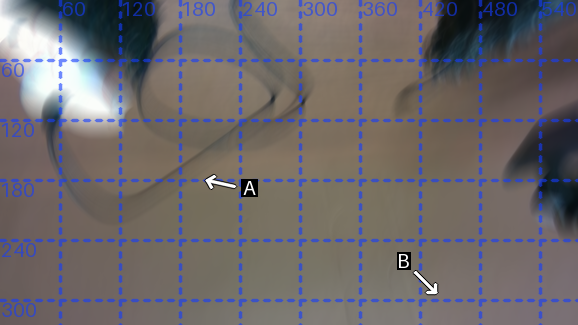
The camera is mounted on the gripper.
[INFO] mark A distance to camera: 62.2cm.
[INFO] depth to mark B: 57.9cm.
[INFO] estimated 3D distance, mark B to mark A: 51.9cm.
